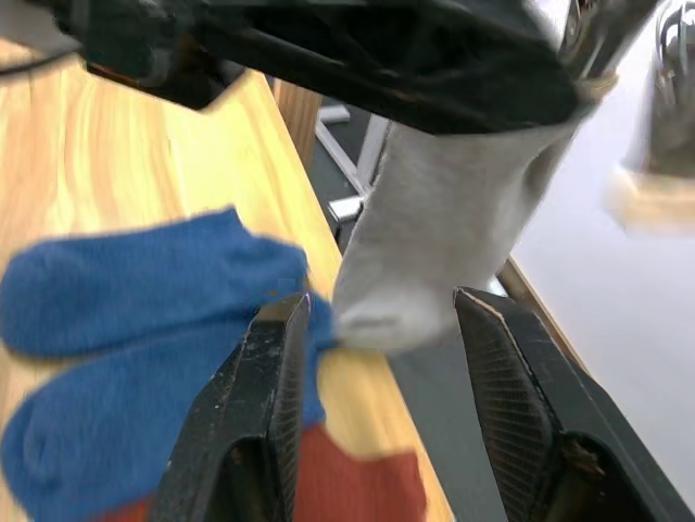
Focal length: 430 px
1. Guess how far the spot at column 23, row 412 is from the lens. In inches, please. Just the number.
7.5
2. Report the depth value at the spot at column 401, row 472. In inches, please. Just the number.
8.6
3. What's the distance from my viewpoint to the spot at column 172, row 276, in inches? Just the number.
10.2
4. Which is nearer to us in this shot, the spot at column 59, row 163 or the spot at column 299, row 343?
spot at column 299, row 343
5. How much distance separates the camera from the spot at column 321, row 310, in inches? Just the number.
10.4
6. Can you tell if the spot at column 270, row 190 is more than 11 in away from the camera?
Yes.
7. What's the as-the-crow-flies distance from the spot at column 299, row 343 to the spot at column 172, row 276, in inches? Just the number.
7.9
